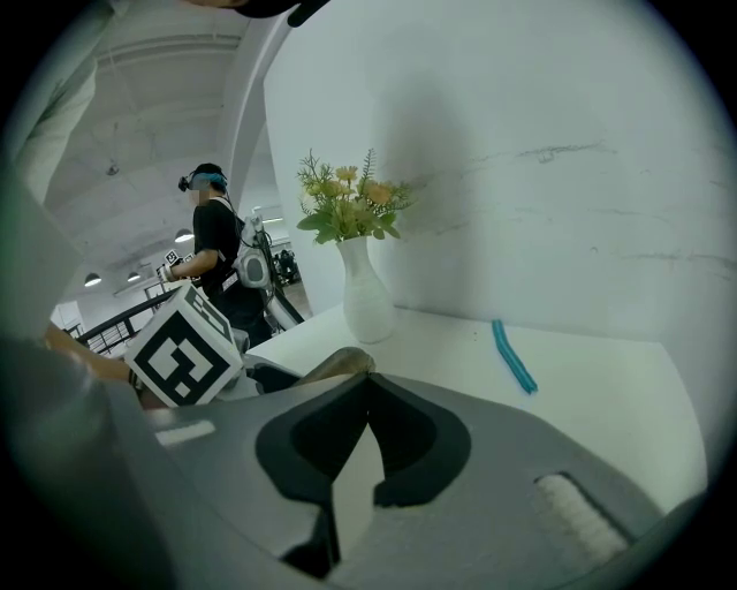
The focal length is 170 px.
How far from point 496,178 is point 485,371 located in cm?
28.8

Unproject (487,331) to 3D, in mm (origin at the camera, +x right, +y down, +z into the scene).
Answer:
(211, 69, 271)

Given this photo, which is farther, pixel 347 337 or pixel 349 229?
pixel 347 337

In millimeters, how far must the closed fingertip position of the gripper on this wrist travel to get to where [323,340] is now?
298

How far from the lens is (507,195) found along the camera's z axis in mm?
205

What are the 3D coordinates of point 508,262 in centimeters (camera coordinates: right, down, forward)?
(22.8, -5.0, 23.9)

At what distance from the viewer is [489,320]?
0.954 feet

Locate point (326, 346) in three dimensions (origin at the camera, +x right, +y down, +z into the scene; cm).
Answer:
(-9.1, 11.5, 35.8)

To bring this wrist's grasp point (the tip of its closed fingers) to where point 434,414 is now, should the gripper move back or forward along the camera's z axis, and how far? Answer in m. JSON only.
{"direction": "back", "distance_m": 0.046}

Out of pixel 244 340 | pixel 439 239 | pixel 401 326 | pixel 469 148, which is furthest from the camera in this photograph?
pixel 401 326

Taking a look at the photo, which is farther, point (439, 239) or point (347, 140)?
point (347, 140)

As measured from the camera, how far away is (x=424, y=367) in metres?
0.242

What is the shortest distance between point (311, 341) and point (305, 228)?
0.849 feet

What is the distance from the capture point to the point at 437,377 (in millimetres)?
218

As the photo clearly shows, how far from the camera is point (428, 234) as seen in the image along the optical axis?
0.326 m

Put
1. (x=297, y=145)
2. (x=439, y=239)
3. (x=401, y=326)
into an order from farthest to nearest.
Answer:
(x=297, y=145), (x=401, y=326), (x=439, y=239)

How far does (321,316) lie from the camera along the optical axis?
51.3cm

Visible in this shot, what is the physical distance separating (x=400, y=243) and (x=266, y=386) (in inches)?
14.11

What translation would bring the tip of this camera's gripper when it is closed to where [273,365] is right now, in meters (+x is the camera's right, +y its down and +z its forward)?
(-0.110, 0.037, 0.082)

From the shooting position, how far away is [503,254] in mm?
240

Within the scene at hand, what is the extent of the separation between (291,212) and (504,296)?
2.728 feet

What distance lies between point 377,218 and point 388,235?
132 mm

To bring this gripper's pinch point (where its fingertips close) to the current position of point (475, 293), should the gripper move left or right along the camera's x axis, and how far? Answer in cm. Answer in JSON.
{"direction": "right", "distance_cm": 20.6}

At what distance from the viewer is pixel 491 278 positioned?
26.9 cm

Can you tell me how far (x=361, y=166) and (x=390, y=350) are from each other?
0.425 metres

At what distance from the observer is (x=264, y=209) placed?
3.278 m
